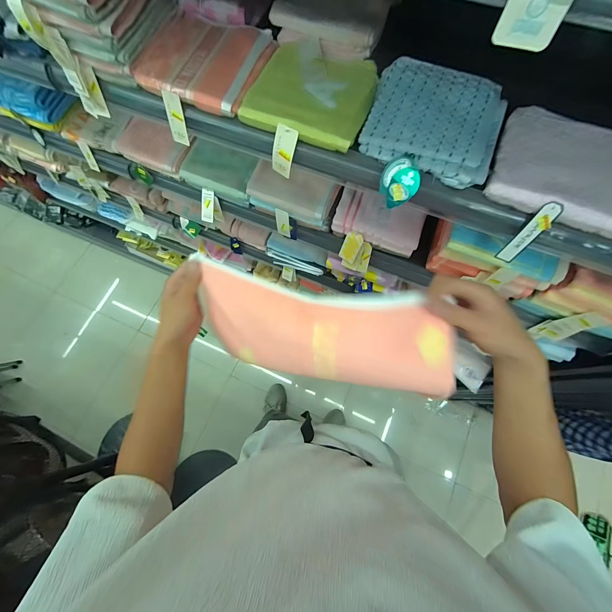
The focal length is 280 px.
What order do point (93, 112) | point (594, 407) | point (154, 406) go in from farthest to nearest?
point (594, 407)
point (93, 112)
point (154, 406)

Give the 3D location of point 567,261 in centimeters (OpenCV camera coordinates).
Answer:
(43.2, -7.4, 46.5)

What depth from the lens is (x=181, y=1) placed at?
19.95 inches

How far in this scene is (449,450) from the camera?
1429mm

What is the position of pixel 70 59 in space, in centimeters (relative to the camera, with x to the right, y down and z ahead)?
(-39.0, -40.9, 46.6)

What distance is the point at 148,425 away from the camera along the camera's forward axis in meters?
0.392

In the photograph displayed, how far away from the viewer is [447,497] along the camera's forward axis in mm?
1385

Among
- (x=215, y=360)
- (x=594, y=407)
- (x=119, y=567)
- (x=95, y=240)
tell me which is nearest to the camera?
(x=119, y=567)

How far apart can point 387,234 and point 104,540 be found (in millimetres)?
610

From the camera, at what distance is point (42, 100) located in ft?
2.393

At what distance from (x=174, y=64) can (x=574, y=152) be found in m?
0.622

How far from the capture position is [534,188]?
36.9cm

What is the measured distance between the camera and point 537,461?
0.336 m

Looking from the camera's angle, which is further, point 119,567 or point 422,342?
point 422,342

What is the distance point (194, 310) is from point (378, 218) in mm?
408

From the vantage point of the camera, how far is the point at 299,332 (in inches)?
13.87

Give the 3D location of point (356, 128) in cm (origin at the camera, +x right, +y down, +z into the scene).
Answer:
(7.5, -26.6, 42.2)

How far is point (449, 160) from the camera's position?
0.392 meters

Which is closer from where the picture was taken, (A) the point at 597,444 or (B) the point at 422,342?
(B) the point at 422,342

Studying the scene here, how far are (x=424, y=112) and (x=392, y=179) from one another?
0.373 feet

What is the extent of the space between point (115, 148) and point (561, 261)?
103.9cm

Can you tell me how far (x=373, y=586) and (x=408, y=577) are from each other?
0.034 meters
